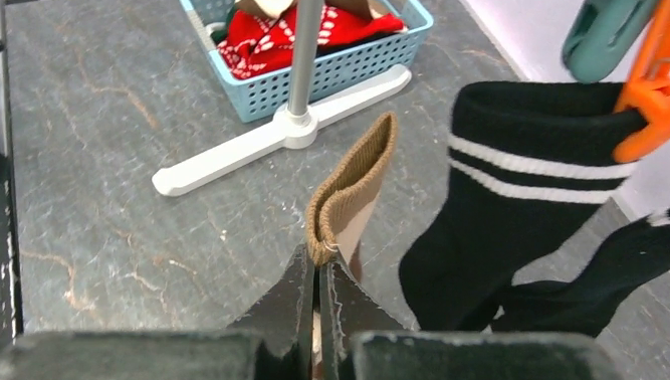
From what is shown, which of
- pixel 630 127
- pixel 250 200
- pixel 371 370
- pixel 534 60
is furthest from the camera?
pixel 534 60

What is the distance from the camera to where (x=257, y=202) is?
0.51 meters

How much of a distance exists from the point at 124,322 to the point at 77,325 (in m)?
0.04

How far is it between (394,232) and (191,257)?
0.763ft

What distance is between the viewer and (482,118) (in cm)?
15.7

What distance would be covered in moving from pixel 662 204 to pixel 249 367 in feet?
2.17

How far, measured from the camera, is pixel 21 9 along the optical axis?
2.086 ft

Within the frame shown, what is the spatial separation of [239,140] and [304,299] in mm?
459

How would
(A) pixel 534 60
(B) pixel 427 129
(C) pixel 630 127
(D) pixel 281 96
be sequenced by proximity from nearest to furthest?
(C) pixel 630 127 < (D) pixel 281 96 < (B) pixel 427 129 < (A) pixel 534 60

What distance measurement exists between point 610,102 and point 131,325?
1.440 ft

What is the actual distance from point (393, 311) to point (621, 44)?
14.61 inches

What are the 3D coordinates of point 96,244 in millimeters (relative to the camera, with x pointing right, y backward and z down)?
(-261, -464, 60)

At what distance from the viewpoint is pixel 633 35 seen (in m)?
0.14

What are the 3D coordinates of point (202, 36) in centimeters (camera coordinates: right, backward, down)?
(-16.1, -52.7, -18.6)

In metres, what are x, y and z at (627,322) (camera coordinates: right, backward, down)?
(0.329, -0.489, 0.149)

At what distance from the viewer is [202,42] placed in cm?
52.5

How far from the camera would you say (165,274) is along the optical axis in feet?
1.49

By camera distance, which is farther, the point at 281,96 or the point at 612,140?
the point at 281,96

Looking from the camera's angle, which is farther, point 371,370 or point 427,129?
point 427,129

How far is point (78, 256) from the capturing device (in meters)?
0.46

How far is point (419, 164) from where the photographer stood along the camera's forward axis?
57.0cm

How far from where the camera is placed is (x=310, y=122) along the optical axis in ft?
1.80

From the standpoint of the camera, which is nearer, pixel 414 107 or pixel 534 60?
pixel 414 107
